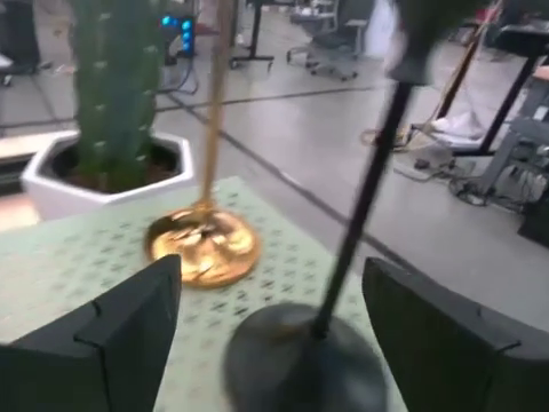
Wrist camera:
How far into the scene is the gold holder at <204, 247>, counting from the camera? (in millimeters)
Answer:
194
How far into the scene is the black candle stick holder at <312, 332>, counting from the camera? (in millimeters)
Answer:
145
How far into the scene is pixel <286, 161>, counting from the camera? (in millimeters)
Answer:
2451
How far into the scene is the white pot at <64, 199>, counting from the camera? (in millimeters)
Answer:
261
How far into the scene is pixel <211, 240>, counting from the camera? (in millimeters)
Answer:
197
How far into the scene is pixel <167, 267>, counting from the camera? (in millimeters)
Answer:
93
